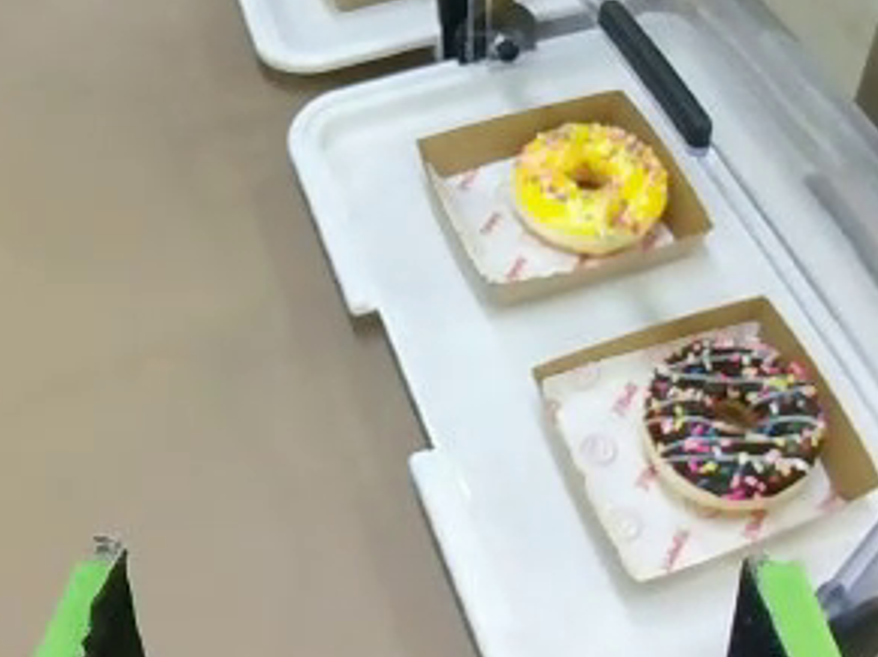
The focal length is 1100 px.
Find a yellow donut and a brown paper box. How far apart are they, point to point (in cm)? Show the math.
Yellow donut: pixel (586, 182), depth ≈ 65.6 cm
Brown paper box: pixel (475, 146), depth ≈ 68.5 cm
Gap in the image plane ≈ 7.0 cm
Depth gap = 68.5 - 65.6 = 2.9 cm
Distance = sqrt(gap in the image plane^2 + depth gap^2) = sqrt(7.0^2 + 2.9^2) = 7.6 cm
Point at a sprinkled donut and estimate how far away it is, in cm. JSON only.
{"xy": [734, 411], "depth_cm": 52.7}
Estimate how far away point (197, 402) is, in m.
0.61
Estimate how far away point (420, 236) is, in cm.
65.8
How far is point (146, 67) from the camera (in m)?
0.79
